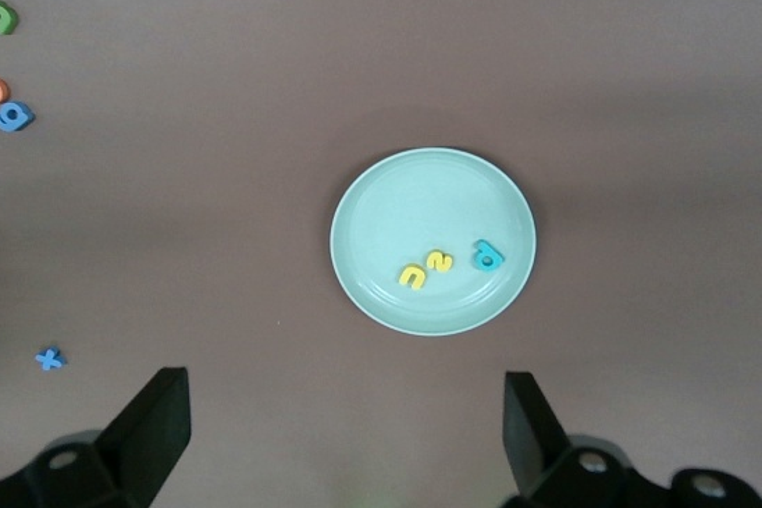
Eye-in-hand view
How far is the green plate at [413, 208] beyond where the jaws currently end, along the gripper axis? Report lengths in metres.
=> Estimated 0.367 meters.
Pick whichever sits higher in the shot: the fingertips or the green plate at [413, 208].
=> In the shot, the green plate at [413, 208] appears higher than the fingertips.
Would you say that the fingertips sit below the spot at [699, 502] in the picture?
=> No.
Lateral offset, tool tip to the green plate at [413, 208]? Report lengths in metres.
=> Roughly 0.040 meters right for the green plate at [413, 208].
